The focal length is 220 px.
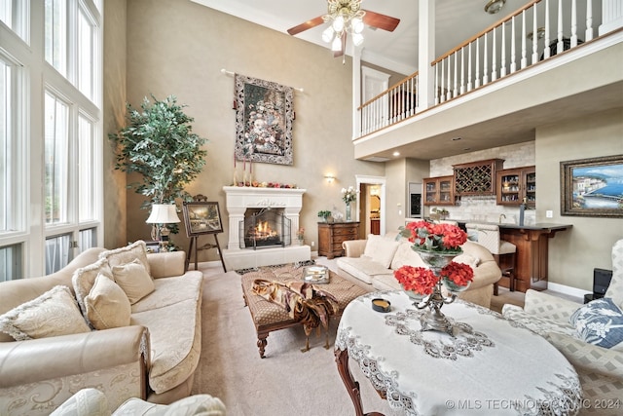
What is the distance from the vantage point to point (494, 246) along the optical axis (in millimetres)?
3311

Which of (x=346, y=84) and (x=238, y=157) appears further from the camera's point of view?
(x=346, y=84)

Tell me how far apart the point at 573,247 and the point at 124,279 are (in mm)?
5681

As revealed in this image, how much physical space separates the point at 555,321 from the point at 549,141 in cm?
330

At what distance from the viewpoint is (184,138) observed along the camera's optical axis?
3.41 metres

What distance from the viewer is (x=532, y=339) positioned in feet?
3.49

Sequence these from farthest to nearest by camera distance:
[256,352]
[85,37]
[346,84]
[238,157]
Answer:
[346,84] → [238,157] → [85,37] → [256,352]

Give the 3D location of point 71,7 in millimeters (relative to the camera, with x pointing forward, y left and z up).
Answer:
(2422, 2608, 2180)

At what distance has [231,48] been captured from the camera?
4.71 meters

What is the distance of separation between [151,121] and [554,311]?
192 inches

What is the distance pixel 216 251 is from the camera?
4586 millimetres

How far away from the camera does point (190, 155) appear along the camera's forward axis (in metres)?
3.47

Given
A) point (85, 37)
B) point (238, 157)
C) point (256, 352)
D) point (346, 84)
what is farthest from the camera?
point (346, 84)

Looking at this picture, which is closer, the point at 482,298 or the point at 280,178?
the point at 482,298

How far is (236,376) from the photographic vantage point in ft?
5.51

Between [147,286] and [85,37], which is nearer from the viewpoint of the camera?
[147,286]

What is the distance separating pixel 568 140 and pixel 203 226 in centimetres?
595

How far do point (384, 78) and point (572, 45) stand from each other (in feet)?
14.6

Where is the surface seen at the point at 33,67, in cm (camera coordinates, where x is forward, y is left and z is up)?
(171, 214, 108)

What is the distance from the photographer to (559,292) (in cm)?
335

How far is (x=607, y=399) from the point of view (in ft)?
2.96

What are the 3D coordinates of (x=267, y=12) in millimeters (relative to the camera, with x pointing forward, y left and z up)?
(4789, 952, 4206)

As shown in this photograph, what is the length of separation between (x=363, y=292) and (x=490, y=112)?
10.3 ft
